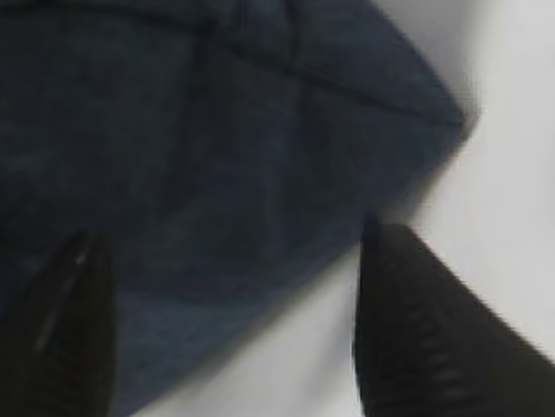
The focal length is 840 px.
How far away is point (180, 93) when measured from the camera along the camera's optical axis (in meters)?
0.162

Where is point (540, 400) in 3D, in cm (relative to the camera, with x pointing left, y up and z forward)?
(-2.4, -1.7, 8.0)

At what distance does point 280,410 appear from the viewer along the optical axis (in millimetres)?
304

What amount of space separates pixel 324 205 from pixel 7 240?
0.088m

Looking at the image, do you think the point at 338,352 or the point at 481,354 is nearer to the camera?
the point at 481,354

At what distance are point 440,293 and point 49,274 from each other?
4.6cm

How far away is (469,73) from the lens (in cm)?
26.4

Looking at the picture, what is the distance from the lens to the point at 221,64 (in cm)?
16.9

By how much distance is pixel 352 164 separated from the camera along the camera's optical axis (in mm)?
213

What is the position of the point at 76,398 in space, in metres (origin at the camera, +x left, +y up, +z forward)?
(0.023, -0.021, 0.099)

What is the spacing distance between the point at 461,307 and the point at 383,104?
0.122m

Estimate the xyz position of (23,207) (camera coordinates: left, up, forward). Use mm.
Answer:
(44, 0, 146)

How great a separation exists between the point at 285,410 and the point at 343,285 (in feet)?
0.157

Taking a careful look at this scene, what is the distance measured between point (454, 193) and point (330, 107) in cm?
8.0

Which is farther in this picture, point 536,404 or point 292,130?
point 292,130

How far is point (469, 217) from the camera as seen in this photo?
0.263 m

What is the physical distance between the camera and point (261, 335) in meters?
0.314

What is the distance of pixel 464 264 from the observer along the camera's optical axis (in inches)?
10.37

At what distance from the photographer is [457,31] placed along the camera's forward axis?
26.8 cm

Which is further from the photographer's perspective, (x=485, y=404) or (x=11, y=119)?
(x=11, y=119)

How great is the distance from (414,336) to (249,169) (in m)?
0.096

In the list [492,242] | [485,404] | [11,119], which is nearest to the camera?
[485,404]

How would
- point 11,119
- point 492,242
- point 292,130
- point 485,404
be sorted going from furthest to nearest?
point 492,242 → point 292,130 → point 11,119 → point 485,404
